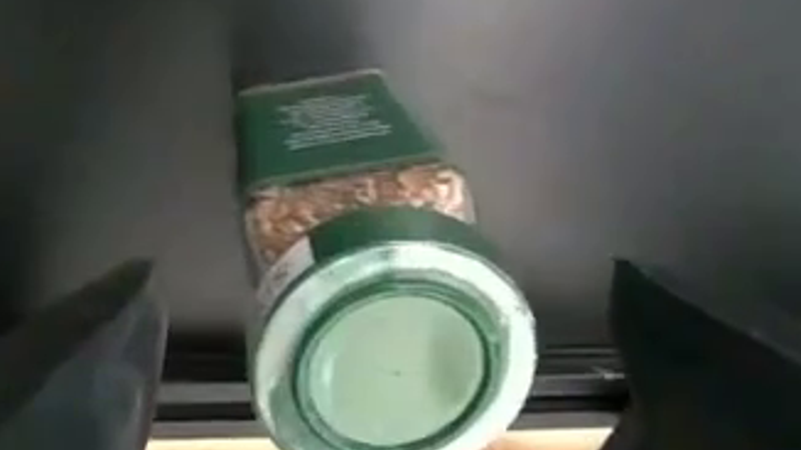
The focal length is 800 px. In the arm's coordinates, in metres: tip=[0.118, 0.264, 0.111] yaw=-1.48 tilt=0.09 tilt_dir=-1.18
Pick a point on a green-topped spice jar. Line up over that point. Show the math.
Green-topped spice jar: at (372, 313)
Where the gripper would land: (388, 268)
Offset right in the picture ≈ -0.003 m
Offset up in the picture ≈ -0.008 m
Picture right, in the arm's axes = (cos(yaw), sin(yaw)) = (cos(-1.48), sin(-1.48)) = (0.091, -0.996)
Picture up, in the arm's axes = (-sin(yaw), cos(yaw)) = (0.996, 0.091)
Move = offset right · picture right + offset up · picture up = -0.003 · (0.091, -0.996) + (-0.008) · (0.996, 0.091) = (-0.008, 0.002) m
Goal = tip + move = (0.118, 0.264) + (-0.008, 0.002) = (0.110, 0.266) m
Distance to move = √((-0.008)² + 0.002²) = 0.008 m
Already lined up (within 0.02 m)? 0.008 < 0.02, so yes
